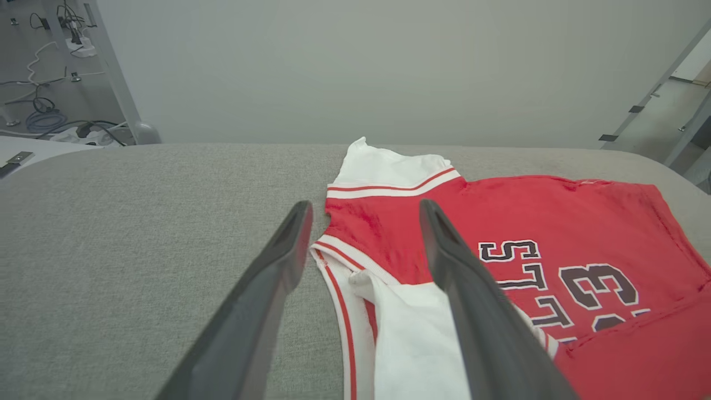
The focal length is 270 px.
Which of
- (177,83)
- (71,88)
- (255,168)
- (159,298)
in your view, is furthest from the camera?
(71,88)

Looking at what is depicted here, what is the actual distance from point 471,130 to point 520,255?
47.2 cm

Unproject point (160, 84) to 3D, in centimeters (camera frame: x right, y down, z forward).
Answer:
(-36.4, -19.7, 49.4)

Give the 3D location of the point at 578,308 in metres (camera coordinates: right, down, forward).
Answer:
(0.191, 0.102, 0.223)

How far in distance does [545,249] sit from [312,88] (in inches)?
18.31

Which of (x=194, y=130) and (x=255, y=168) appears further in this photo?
(x=194, y=130)

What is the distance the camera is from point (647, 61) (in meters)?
0.58

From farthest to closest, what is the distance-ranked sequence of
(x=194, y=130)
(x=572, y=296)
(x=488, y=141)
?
1. (x=488, y=141)
2. (x=194, y=130)
3. (x=572, y=296)

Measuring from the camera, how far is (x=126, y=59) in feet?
1.49

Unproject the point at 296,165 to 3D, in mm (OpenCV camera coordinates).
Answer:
(-70, -30, 326)

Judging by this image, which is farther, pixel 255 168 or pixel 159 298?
pixel 255 168

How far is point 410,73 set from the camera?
53.9 cm

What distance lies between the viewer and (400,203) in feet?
0.91

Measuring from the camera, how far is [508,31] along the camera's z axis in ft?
1.65

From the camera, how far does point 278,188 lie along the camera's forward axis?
11.31 inches

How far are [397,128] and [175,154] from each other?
45.0 cm

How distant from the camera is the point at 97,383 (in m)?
0.15

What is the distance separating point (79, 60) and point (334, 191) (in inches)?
66.95

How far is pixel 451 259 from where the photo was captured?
7.7cm

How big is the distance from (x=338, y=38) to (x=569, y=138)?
2.212ft

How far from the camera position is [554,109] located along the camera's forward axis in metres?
0.65

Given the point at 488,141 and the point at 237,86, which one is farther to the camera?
the point at 488,141

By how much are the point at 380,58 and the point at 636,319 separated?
50.6 cm
